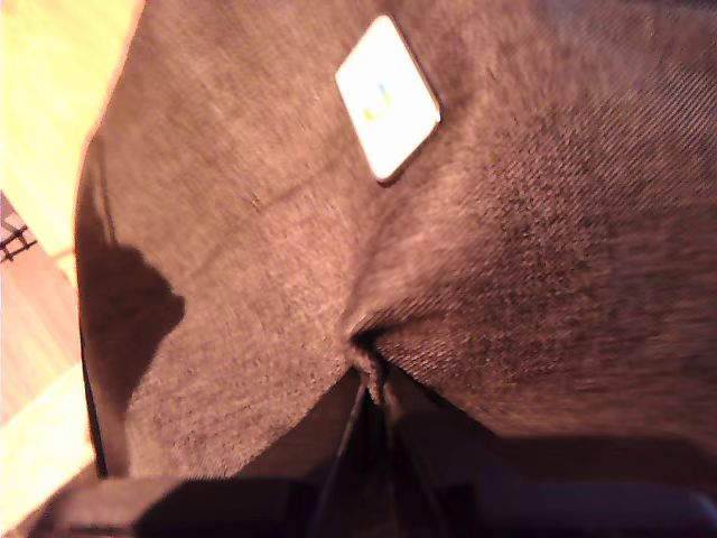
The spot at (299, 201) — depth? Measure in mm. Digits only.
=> 176
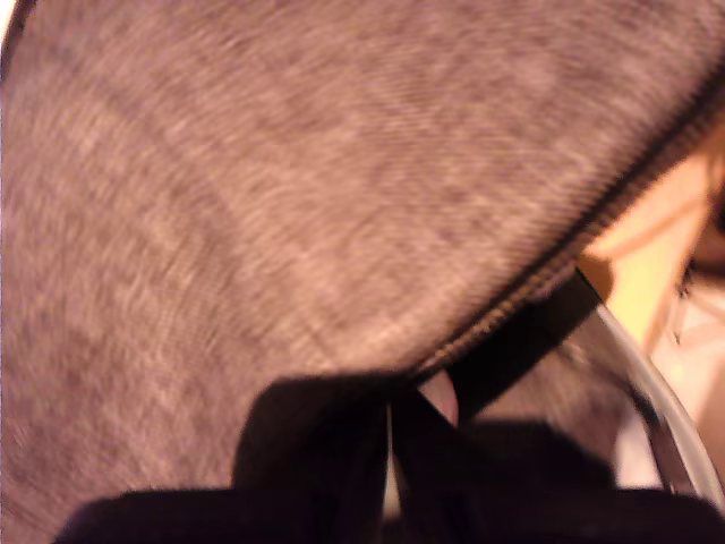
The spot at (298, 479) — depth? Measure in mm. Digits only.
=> 81
